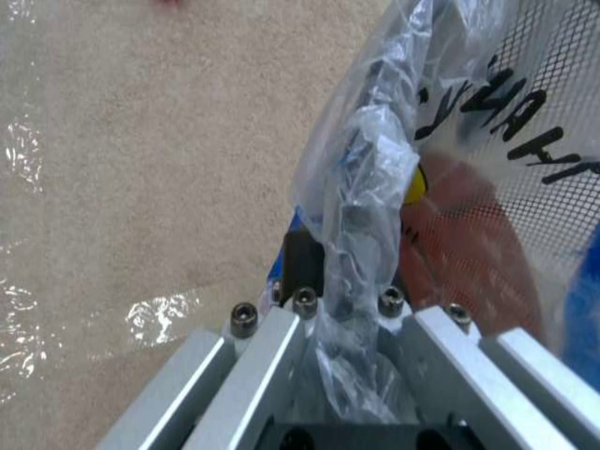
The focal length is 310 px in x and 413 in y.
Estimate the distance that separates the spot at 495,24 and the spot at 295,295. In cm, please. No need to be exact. 13
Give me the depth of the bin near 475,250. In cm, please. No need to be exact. 22
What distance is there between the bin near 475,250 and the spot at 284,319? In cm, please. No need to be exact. 18
